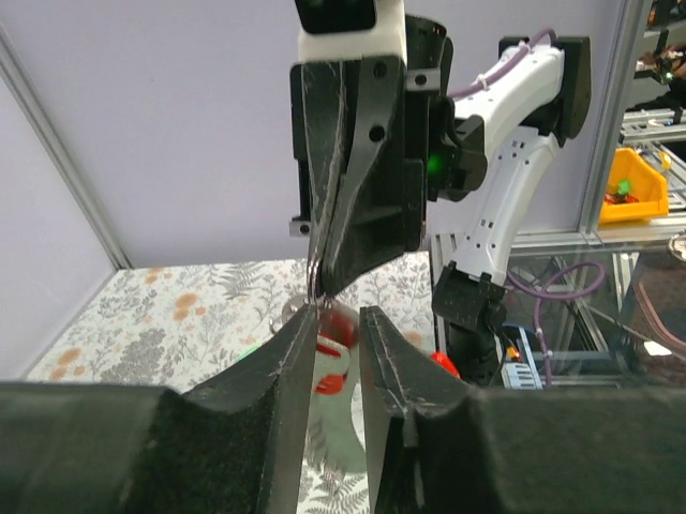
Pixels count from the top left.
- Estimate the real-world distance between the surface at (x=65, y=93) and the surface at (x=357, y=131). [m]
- about 0.833 m
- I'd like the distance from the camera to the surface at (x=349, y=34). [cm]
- about 20.5 cm
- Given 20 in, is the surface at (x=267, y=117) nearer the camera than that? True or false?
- false
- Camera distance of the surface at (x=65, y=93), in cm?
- about 77.7 cm
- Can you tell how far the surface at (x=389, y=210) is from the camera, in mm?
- about 214 mm
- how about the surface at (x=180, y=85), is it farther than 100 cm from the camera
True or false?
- false
